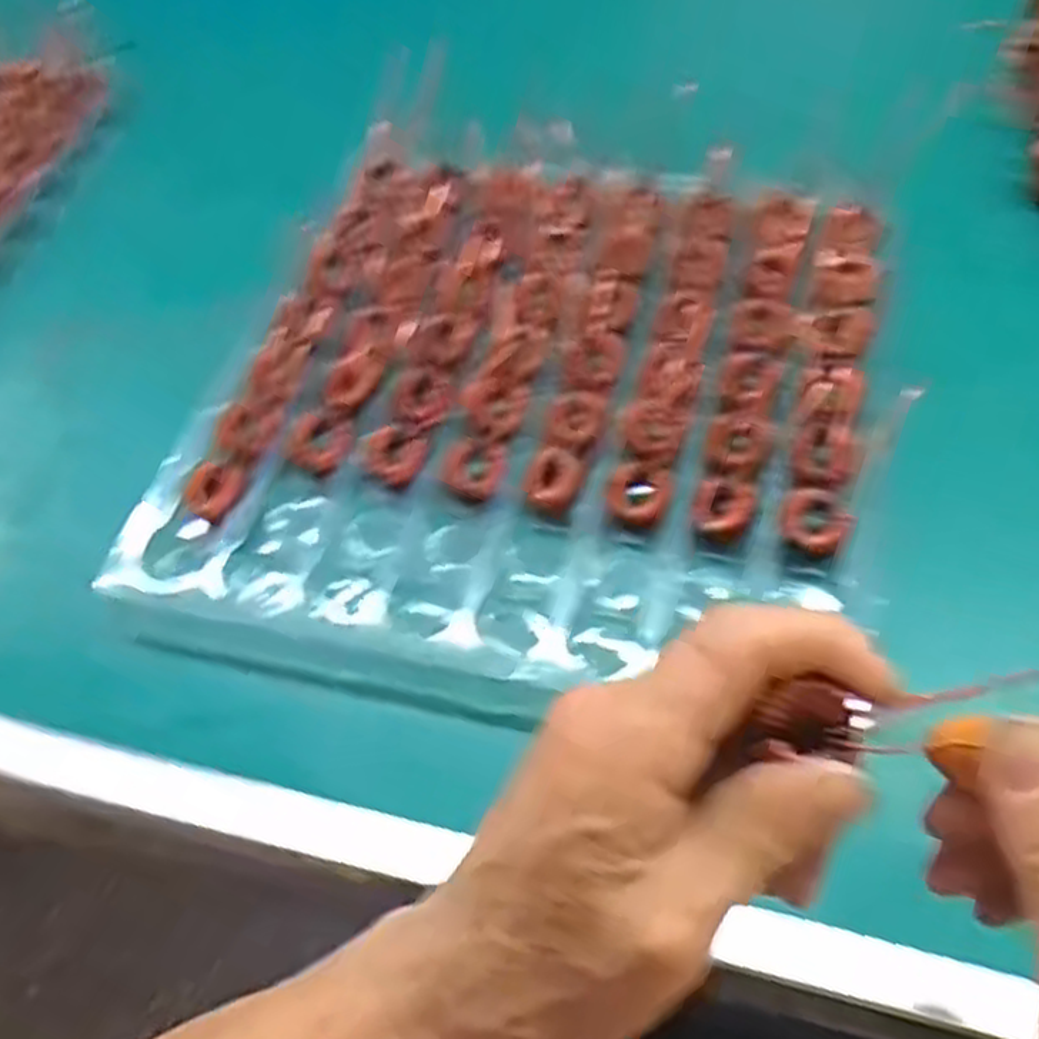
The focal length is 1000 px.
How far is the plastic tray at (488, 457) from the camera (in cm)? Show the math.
Edges: (98, 571), (853, 571)
True size ≈ 32.2 cm
Size in pixels = 853 − 98 = 755 px
Distance = focal length × true size ÷ size in pixels = 1000 × 32.2 ÷ 755 = 42.6 cm
